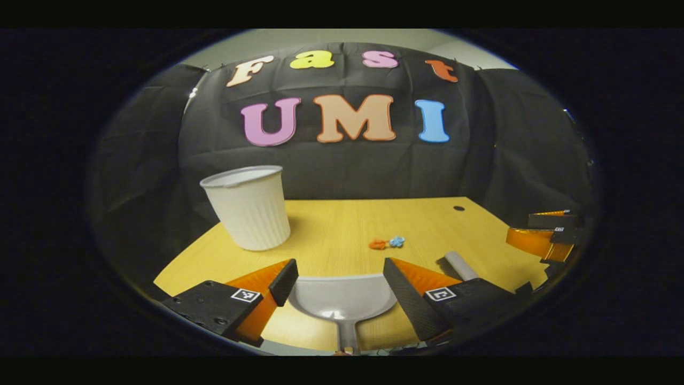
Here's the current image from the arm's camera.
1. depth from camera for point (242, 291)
6.9 cm
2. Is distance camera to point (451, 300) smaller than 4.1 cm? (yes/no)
No
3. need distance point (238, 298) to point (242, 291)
0.7 cm
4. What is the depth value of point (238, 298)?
6.2 cm
